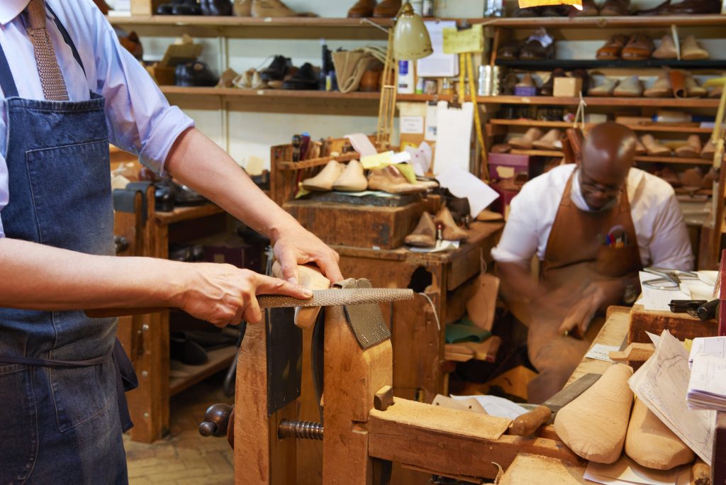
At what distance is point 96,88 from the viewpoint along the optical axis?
165 cm

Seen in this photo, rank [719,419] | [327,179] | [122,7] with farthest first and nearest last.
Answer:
[122,7]
[327,179]
[719,419]

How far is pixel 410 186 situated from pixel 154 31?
3.80 metres

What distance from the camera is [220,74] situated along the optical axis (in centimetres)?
614

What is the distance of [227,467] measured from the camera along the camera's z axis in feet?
11.9

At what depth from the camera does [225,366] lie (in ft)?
14.8

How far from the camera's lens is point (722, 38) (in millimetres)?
4715

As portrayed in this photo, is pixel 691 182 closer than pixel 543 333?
No

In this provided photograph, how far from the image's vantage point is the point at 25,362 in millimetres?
1403

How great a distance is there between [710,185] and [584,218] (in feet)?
4.11

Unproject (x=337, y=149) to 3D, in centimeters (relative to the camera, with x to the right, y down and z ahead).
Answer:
(-15, -52, 417)

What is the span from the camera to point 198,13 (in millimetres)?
5562

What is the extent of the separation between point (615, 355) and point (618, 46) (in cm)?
335

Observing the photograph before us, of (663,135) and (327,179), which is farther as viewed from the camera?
(663,135)

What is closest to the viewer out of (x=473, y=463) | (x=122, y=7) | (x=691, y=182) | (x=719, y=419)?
(x=719, y=419)

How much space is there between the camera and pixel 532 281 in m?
3.75

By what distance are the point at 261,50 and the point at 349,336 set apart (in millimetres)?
5016

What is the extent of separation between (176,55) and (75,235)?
188 inches

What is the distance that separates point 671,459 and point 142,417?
311 centimetres

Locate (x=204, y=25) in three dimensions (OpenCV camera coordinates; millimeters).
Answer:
(-1288, -1766, 6047)

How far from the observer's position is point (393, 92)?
483 cm

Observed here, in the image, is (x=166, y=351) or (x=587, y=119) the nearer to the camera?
(x=166, y=351)

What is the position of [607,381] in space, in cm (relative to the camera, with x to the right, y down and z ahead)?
(50, 28, 153)
